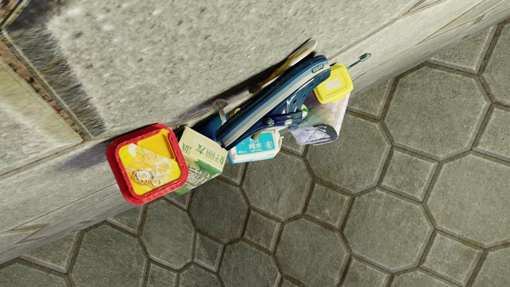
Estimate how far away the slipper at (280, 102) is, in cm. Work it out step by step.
Opposite edges: (225, 149), (330, 66)
Real size across the view ≈ 24.1 cm
Size in the image = sqrt((330 - 225)^2 + (149 - 66)^2) = 134 px
Focal length ≈ 370 px
Depth = focal length * real size / size in the image = 370 * 24.1 / 134 = 66.5 cm
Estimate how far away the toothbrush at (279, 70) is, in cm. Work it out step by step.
Opposite edges: (249, 93), (317, 40)
Real size across the view ≈ 14.7 cm
Size in the image = sqrt((317 - 249)^2 + (93 - 40)^2) = 86 px
Depth = focal length * real size / size in the image = 370 * 14.7 / 86 = 63.2 cm
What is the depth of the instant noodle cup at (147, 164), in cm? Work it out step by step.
Opposite edges: (115, 178), (181, 151)
Real size across the view ≈ 12.6 cm
Size in the image = sqrt((181 - 115)^2 + (178 - 151)^2) = 71 px
Depth = focal length * real size / size in the image = 370 * 12.6 / 71 = 65.7 cm
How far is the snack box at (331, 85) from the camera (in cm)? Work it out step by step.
Opposite edges: (315, 98), (347, 71)
Real size across the view ≈ 10.3 cm
Size in the image = sqrt((347 - 315)^2 + (98 - 71)^2) = 42 px
Depth = focal length * real size / size in the image = 370 * 10.3 / 42 = 90.7 cm
